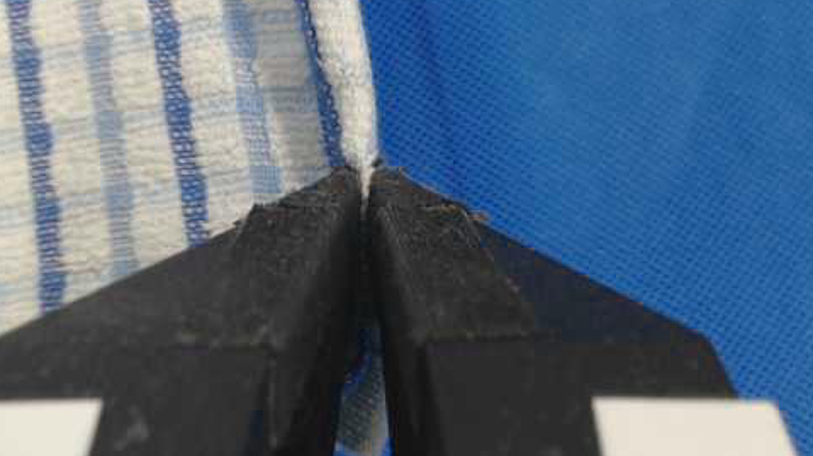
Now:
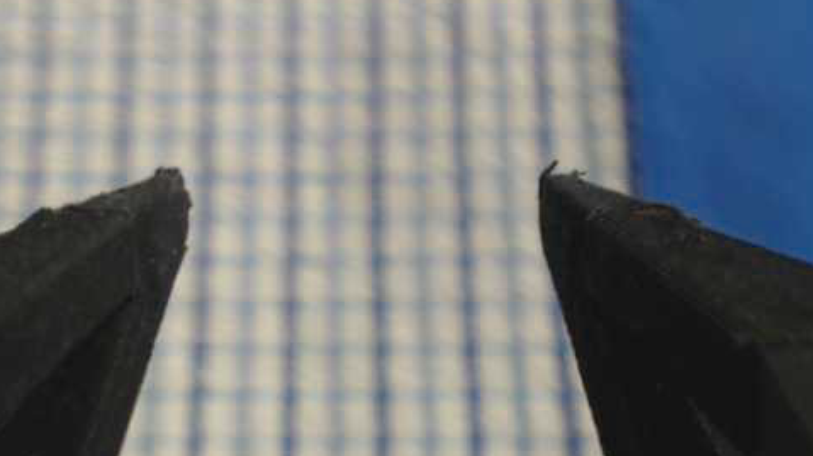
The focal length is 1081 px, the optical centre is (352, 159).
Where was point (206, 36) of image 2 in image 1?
out of view
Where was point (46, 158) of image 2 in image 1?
out of view
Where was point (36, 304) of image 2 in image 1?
on the gripper
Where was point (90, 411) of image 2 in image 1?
on the gripper
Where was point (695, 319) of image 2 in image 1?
on the gripper
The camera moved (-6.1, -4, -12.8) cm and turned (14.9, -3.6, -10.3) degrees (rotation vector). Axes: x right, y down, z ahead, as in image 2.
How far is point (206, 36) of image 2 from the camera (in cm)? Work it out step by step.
Match in image 1: out of view, so can't triangulate
Estimated depth ≈ 34.9 cm
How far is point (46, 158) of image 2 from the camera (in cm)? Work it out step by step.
Match in image 1: out of view, so can't triangulate
Estimated depth ≈ 33.6 cm
